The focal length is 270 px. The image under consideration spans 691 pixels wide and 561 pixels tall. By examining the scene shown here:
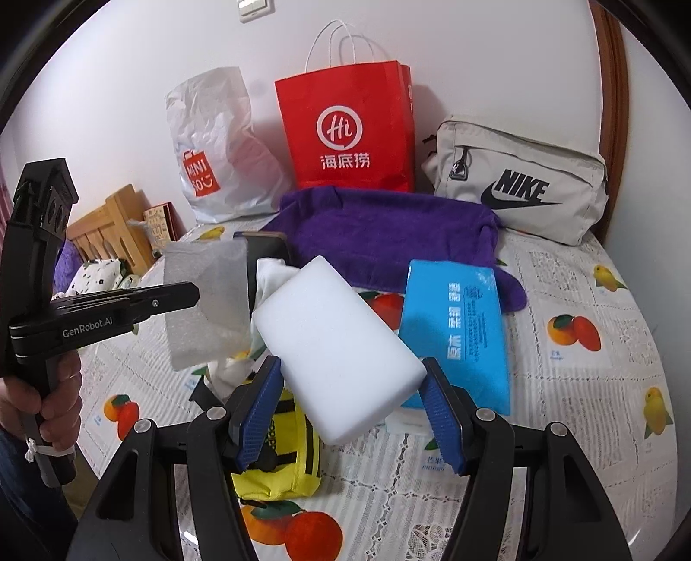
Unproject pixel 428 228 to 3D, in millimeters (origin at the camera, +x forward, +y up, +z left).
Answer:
(397, 102, -121)

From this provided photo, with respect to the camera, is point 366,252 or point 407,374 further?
point 366,252

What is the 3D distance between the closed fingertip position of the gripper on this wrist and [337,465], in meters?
0.105

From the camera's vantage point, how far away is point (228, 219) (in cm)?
51.3

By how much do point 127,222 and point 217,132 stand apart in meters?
0.648

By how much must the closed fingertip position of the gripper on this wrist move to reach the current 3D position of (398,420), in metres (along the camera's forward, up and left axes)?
(0.039, -0.052, -0.032)

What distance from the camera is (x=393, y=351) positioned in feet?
0.326

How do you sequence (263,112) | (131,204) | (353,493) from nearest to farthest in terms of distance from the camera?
(353,493) < (263,112) < (131,204)

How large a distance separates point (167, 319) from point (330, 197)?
385mm

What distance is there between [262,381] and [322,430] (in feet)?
0.098

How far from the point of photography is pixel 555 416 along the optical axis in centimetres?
16.6

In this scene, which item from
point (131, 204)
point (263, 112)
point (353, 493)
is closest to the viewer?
point (353, 493)

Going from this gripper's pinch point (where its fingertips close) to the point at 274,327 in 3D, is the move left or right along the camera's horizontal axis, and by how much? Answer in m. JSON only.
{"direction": "left", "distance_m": 0.038}

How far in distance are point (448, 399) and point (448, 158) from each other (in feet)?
1.474

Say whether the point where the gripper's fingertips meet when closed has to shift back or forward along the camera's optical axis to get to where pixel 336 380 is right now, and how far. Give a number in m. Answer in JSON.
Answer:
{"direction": "back", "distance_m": 0.030}

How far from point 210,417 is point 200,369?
22.7 cm

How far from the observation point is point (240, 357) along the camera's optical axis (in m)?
0.232

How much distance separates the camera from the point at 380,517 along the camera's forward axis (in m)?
0.139

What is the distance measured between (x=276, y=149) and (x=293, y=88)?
214mm

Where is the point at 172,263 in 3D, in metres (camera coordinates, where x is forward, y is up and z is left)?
(0.170, 0.024, 0.137)

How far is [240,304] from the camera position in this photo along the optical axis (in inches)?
8.27

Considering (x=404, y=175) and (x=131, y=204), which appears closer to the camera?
(x=404, y=175)

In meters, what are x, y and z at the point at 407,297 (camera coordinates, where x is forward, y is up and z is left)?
(0.225, -0.003, -0.048)

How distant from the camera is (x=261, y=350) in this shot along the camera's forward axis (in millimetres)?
247

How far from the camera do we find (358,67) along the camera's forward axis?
1.029 feet

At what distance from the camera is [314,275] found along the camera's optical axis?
0.130m

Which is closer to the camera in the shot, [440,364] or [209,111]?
[440,364]
